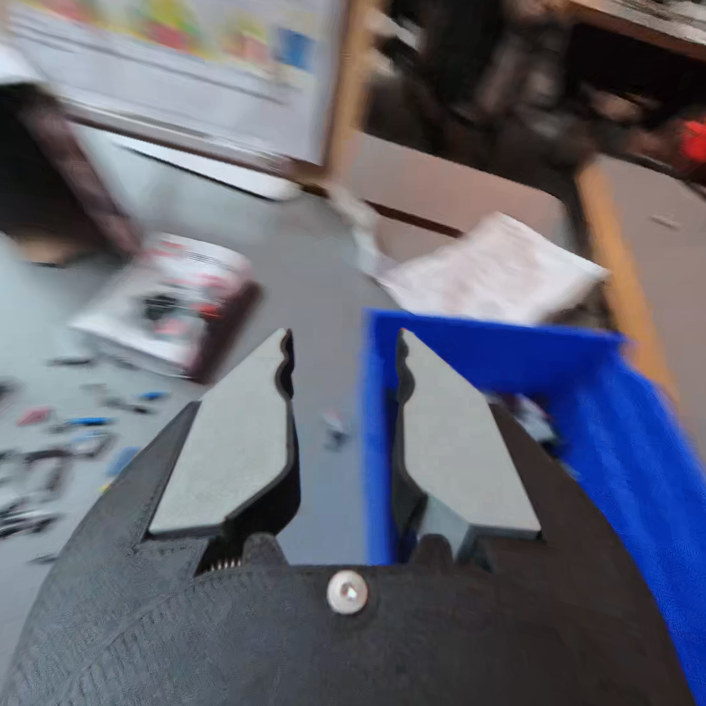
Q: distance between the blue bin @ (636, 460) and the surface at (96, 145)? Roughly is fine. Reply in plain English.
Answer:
642 millimetres or so.
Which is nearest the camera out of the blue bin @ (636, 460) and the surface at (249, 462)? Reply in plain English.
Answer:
The surface at (249, 462).
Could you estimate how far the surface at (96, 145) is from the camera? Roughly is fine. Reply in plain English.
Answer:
The depth is 411 millimetres.
